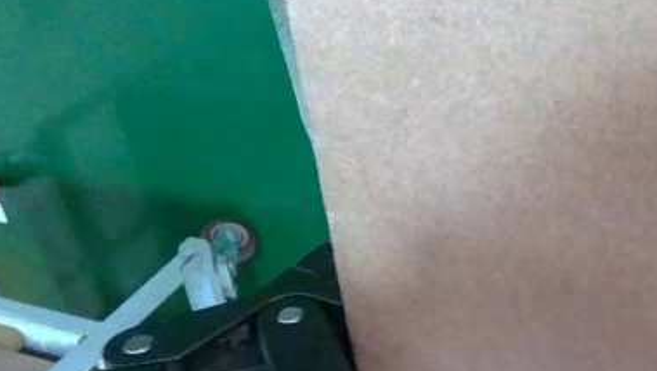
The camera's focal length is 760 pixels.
Input: Where along the depth axis is point column 111, row 115, counting from the camera (m)?
Output: 1.831
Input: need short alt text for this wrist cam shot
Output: A plain tan surface fills the right side, with black gripper parts below and a green floor to the left.
Input: Kindly provide the distance between point column 117, row 160 and the point located at column 513, row 115. (in m)
Output: 1.889
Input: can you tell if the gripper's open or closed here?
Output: No, the tan surface hides part of the gripper, so I can't tell whether it's open or closed.
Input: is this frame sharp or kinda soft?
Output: It's fairly soft and grainy, with little fine detail.
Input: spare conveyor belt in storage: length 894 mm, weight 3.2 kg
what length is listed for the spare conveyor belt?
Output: The spare conveyor belt is listed as 894 mm long.
